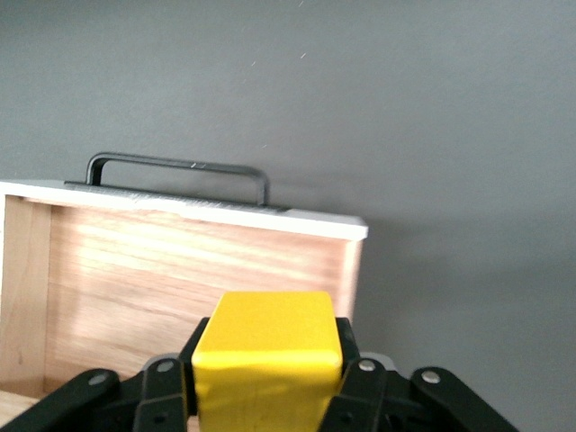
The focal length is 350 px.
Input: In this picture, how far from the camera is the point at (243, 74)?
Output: Roughly 41.6 cm from the viewpoint.
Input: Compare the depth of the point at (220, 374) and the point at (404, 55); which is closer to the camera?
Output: The nearer one is the point at (220, 374).
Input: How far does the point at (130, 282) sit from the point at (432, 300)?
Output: Estimated: 36.2 cm.
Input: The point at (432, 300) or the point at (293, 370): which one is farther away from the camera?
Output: the point at (432, 300)
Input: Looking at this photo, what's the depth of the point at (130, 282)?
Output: I'd say 38.7 cm.
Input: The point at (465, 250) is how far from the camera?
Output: About 42.1 cm from the camera.
